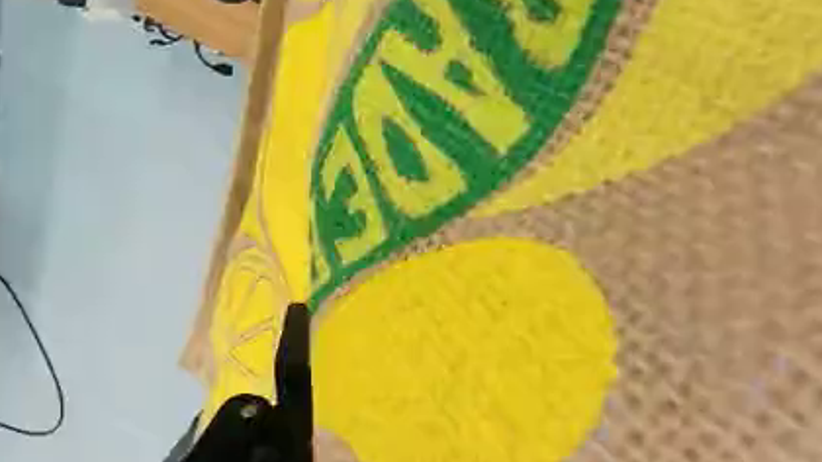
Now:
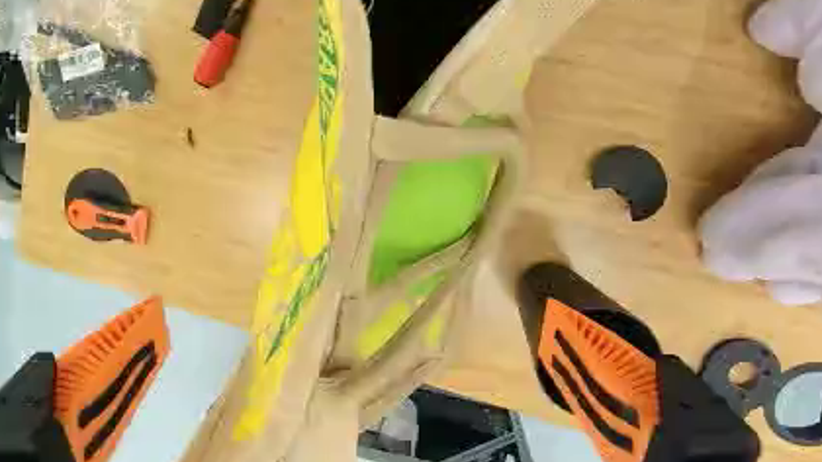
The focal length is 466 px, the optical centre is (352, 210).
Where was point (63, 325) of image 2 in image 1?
[115, 145]
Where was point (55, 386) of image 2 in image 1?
on the gripper
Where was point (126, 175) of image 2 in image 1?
out of view
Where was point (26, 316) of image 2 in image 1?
[78, 129]
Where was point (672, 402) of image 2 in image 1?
on the gripper
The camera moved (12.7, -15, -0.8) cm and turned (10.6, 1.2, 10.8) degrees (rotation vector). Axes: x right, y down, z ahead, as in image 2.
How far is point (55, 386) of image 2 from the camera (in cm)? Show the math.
In image 1: it moves with the camera, so can't triangulate
Estimated depth ≈ 9.4 cm
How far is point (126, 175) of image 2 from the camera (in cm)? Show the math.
In image 1: out of view, so can't triangulate
Estimated depth ≈ 58.0 cm
